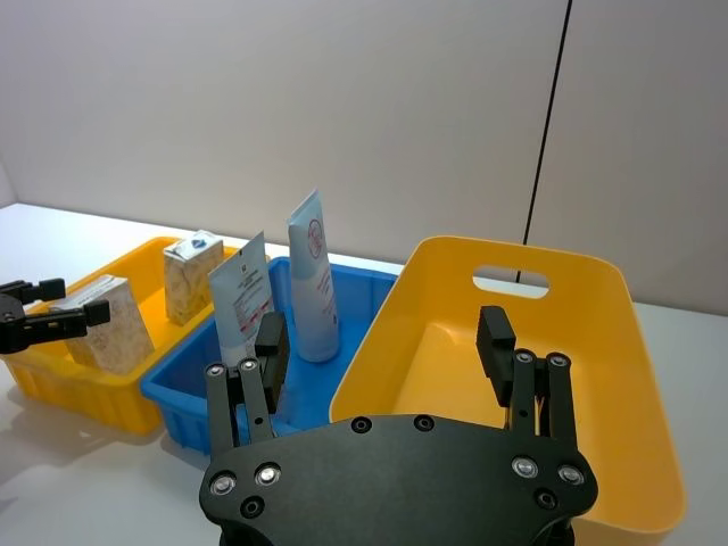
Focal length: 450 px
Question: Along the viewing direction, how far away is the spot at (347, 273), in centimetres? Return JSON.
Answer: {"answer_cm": 51.4}

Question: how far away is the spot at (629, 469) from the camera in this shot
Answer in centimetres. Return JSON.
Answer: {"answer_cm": 30.5}

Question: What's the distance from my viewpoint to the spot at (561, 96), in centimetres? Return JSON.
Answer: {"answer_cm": 50.3}

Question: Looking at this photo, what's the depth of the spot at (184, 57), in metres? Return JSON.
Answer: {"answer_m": 0.622}

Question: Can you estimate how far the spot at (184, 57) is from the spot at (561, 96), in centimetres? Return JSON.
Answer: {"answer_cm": 50.1}

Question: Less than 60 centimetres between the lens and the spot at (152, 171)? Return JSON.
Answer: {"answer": false}

